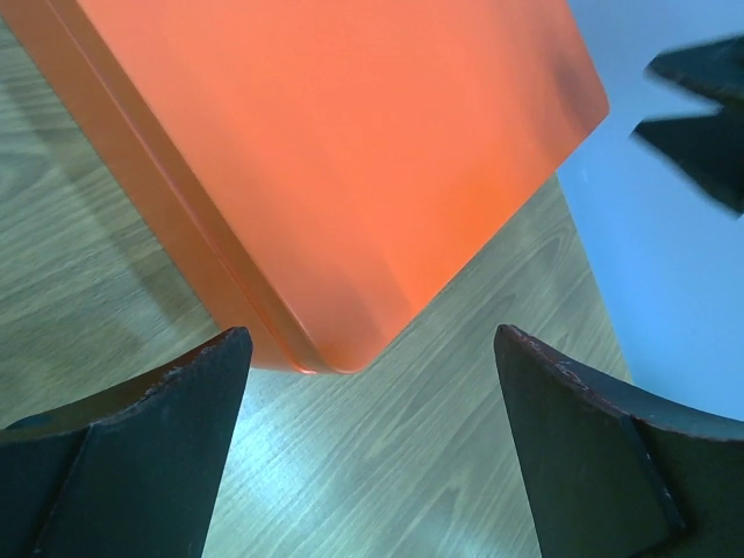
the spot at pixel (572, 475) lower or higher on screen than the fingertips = Lower.
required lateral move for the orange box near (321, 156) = Left.
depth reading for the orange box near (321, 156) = 7 inches.
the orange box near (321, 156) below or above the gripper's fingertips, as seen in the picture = Above.
